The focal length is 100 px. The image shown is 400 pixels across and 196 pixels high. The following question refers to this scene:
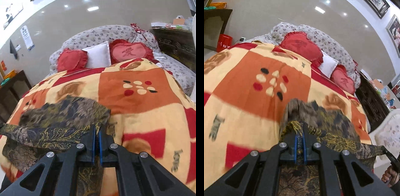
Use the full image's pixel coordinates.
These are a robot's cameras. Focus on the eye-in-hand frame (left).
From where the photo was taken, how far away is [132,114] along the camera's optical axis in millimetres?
315

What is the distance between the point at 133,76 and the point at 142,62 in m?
0.148

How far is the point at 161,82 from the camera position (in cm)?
37.6

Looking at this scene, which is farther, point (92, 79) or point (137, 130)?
point (92, 79)

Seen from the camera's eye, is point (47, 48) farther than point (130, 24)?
Yes

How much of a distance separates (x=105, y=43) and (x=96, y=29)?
0.217m

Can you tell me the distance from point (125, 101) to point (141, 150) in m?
0.184

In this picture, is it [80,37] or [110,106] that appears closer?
[110,106]

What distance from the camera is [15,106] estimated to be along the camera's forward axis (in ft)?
6.436

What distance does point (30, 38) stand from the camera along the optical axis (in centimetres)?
113.6

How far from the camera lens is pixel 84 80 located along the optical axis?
445mm

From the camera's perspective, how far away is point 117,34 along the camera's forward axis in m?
0.853

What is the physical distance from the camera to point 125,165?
5.3 centimetres

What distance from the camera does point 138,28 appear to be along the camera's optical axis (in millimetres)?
828

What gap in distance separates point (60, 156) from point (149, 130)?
0.262 meters

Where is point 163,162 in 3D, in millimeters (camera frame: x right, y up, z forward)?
(165, -157, 154)

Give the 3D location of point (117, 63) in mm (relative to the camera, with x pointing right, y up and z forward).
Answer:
(138, 249, 659)

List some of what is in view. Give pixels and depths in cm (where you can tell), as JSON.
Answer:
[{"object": "patterned blanket", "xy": [144, 107], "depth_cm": 30.8}, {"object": "paisley-print garment", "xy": [60, 116]}]
